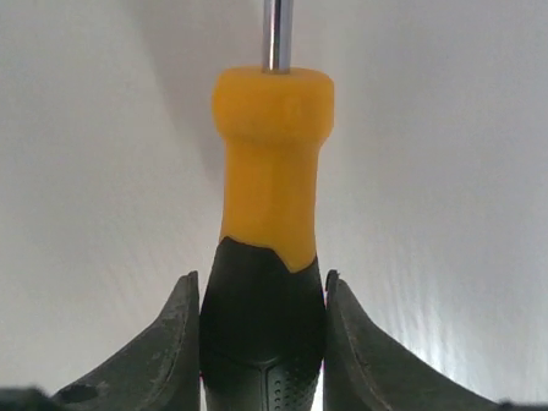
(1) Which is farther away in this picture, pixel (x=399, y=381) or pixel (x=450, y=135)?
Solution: pixel (x=450, y=135)
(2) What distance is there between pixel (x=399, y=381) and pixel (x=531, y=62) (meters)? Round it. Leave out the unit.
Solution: 0.12
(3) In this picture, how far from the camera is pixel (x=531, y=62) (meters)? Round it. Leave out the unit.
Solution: 0.16
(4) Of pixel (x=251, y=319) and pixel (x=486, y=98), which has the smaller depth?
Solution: pixel (x=251, y=319)
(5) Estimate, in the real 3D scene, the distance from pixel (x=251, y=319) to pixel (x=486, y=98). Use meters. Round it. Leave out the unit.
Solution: 0.10
